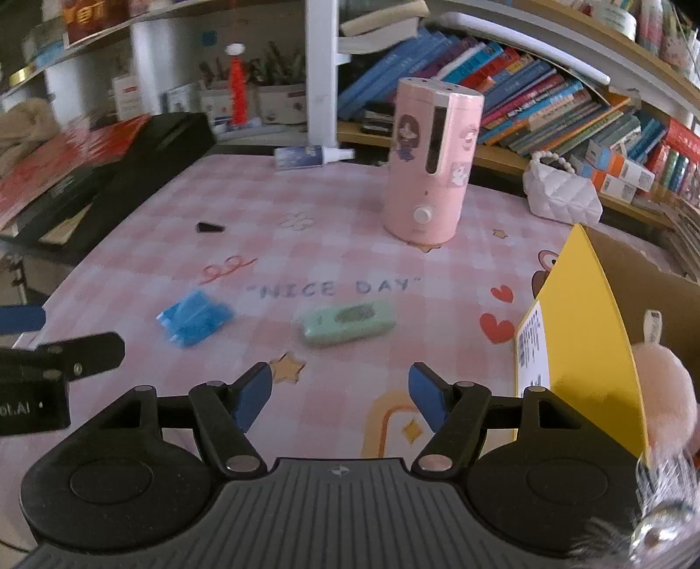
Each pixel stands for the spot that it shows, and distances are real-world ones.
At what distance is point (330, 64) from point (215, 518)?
496mm

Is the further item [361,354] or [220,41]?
[220,41]

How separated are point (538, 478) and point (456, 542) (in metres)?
0.023

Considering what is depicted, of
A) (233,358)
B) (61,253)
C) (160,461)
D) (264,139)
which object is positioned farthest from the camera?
(264,139)

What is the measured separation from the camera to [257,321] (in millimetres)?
256

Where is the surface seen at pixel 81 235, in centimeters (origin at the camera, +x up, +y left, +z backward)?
(7.3, 33.9, -32.6)

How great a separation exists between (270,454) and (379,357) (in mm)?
105

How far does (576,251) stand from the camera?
0.165m

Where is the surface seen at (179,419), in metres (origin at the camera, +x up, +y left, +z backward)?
(-0.036, 0.045, -0.079)

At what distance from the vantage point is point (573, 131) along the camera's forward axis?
40.6 centimetres

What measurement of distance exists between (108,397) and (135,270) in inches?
5.82

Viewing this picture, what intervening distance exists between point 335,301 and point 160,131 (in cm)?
46.1

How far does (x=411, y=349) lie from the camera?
24.2 centimetres

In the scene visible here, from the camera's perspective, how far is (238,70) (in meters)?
0.406

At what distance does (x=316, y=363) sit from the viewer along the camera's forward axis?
0.230 meters

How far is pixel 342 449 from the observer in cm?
18.6

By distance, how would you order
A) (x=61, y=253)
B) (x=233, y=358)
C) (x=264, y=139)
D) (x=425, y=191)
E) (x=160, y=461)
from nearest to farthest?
(x=160, y=461)
(x=233, y=358)
(x=425, y=191)
(x=61, y=253)
(x=264, y=139)

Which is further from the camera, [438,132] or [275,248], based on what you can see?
[275,248]

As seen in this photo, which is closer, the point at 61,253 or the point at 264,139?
the point at 61,253

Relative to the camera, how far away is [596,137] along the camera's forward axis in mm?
400

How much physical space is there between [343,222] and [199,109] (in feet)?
1.887

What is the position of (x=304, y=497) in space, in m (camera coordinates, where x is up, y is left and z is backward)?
(-0.036, 0.006, -0.048)

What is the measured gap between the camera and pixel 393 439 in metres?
0.191
